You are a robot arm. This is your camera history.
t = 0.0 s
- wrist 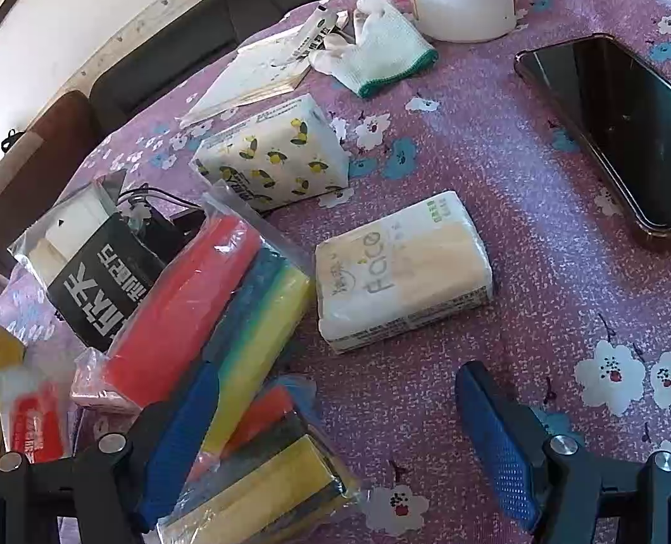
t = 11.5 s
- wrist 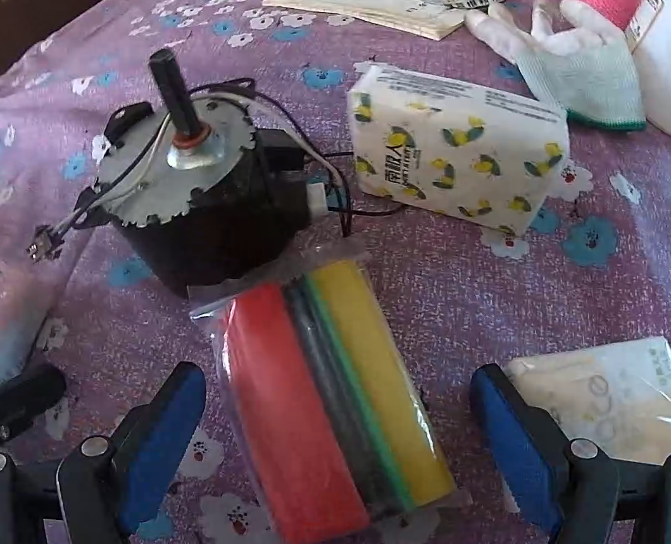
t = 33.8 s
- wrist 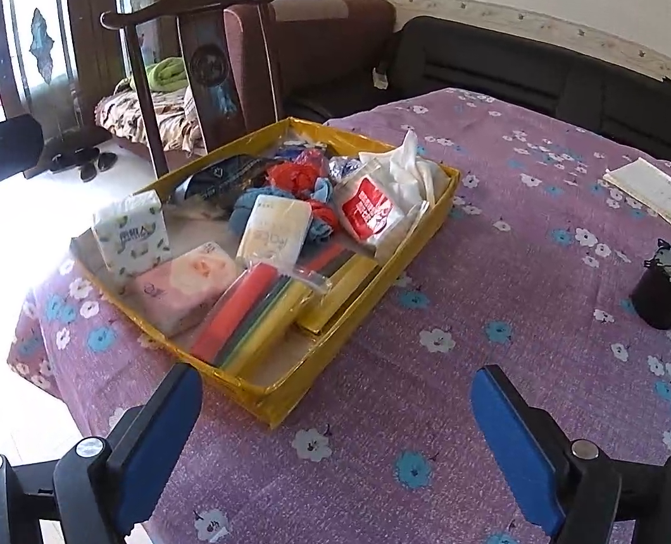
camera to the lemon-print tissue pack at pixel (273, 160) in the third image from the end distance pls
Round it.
The lemon-print tissue pack at pixel (273, 160) in the third image from the end sits about 8 inches away.
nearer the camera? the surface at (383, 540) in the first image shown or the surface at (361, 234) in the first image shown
The surface at (383, 540) in the first image shown, by the look of it.
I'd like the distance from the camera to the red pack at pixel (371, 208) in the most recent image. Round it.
The camera is 13 inches from the red pack at pixel (371, 208) in the most recent image.
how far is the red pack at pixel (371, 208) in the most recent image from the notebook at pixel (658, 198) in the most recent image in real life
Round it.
Around 20 inches, point to point.
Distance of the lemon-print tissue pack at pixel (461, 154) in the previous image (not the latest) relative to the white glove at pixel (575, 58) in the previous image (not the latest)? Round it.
Best guess: 5 inches.
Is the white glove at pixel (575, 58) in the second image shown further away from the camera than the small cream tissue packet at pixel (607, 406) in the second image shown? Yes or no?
yes
